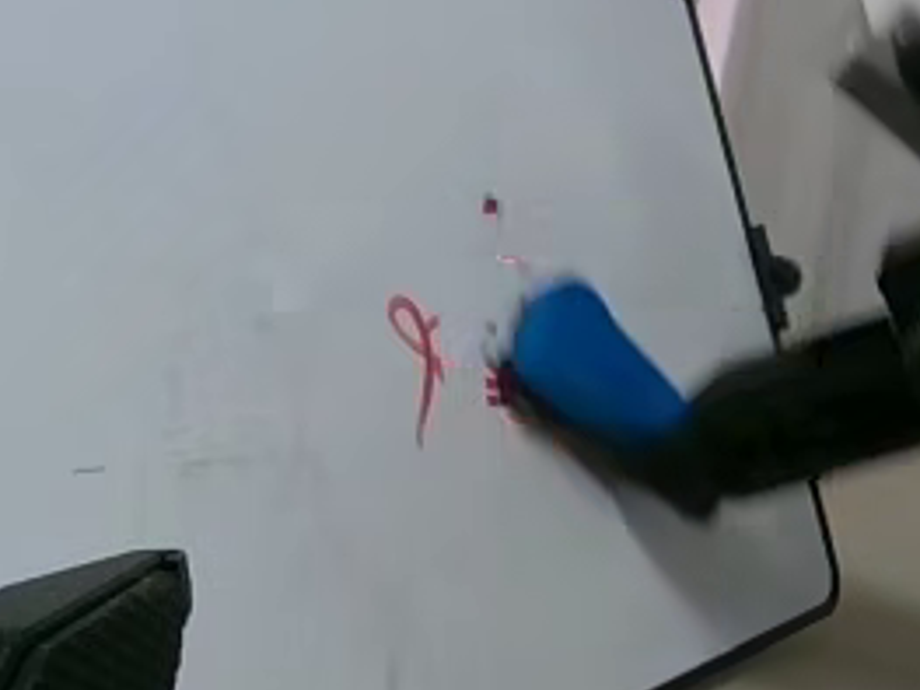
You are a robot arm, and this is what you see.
Input: What is the length of the blue eraser at its widest or tallest, whichever is longer? Tell me briefly.
Output: close to 44mm
